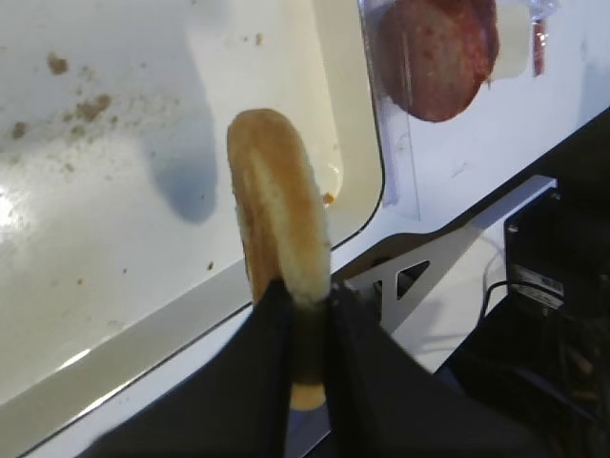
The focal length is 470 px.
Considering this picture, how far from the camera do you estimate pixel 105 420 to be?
234 mm

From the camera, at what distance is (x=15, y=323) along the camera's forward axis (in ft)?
0.63

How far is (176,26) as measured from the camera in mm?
197

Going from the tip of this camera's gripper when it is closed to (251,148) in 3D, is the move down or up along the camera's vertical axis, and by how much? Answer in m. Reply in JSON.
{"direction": "up", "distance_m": 0.043}

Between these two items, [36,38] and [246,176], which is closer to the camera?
[246,176]

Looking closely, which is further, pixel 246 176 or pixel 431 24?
pixel 431 24

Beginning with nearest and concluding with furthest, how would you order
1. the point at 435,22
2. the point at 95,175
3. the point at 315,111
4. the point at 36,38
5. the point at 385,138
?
the point at 36,38
the point at 95,175
the point at 435,22
the point at 315,111
the point at 385,138

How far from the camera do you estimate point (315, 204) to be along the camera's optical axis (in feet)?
0.36

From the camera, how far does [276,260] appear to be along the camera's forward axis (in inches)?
4.35

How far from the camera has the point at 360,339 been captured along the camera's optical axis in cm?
8.7

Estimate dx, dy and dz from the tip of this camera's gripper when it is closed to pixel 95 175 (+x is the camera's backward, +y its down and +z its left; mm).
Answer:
(-74, -41, 88)

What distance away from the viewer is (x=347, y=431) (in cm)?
7.7

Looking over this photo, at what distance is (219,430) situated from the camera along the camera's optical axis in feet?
0.19

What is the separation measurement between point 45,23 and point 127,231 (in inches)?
3.46

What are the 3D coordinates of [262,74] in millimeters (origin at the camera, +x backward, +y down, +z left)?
(-226, -64, 21)

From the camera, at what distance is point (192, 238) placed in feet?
0.75

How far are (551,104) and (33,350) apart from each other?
1.314 ft

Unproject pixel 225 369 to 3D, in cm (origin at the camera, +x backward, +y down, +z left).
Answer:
(-7.6, 2.6, 1.3)

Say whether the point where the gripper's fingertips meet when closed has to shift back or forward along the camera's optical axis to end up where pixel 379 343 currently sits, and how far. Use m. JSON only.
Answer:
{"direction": "back", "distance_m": 0.036}

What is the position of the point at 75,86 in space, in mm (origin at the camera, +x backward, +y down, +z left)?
(-181, -46, 89)

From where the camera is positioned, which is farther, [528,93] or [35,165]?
[528,93]

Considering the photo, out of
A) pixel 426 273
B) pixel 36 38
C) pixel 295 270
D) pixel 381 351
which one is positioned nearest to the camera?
pixel 381 351

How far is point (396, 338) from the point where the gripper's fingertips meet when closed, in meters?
0.43

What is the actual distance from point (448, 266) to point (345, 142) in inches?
10.04

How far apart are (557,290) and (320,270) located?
1.365 ft

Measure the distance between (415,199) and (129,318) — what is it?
19.7 centimetres

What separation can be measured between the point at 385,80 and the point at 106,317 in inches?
7.22
